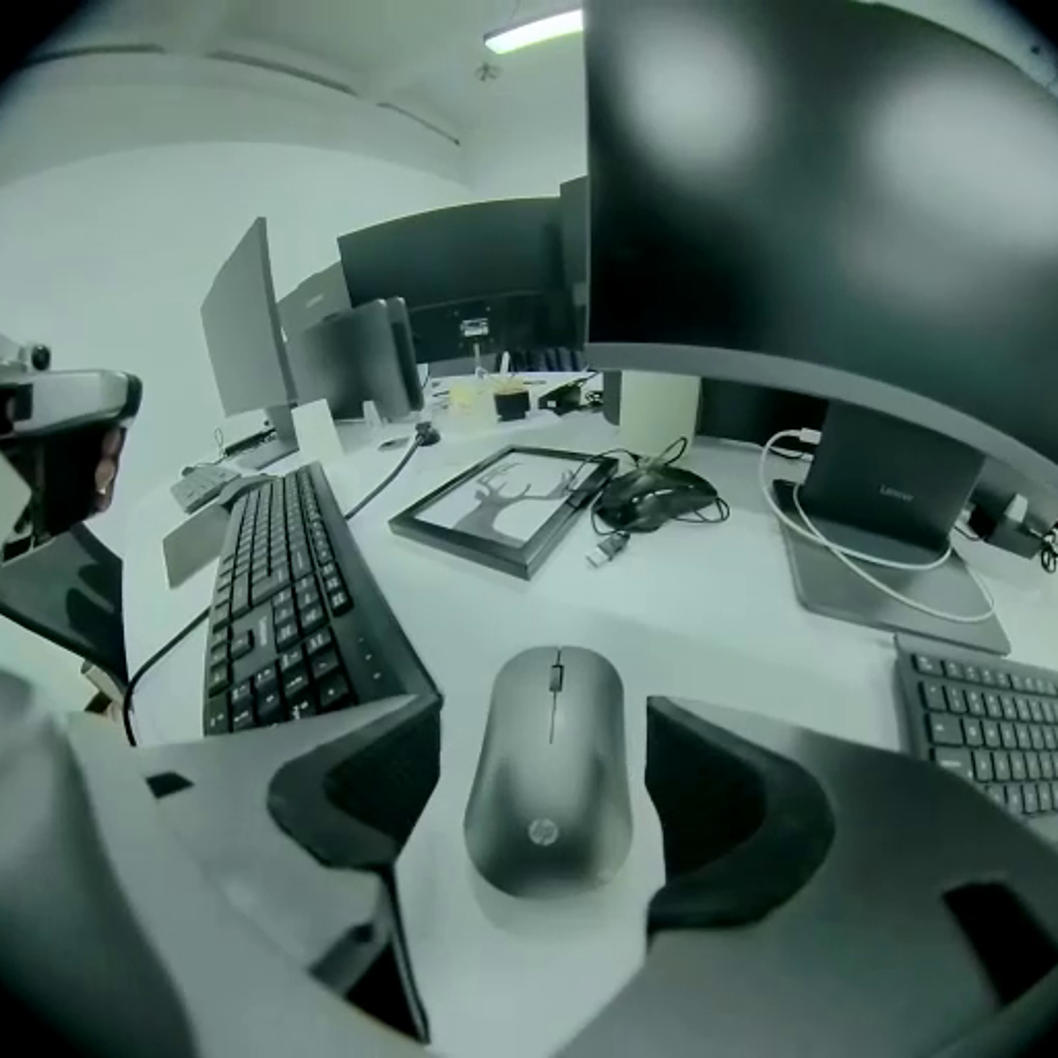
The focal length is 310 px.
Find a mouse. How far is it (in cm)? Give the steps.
Location: (645, 496)
Opposite edges: (641, 468), (665, 521)
Apparent size = sqrt((665 - 641)^2 + (521 - 468)^2) = 58 px
True size ≈ 4.9 cm
Distance = focal length * true size / apparent size = 310 * 4.9 / 58 = 26.2 cm
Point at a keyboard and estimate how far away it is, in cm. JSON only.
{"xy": [306, 637], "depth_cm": 15.6}
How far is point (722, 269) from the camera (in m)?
0.125
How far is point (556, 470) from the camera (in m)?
0.336
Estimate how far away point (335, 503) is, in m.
0.282
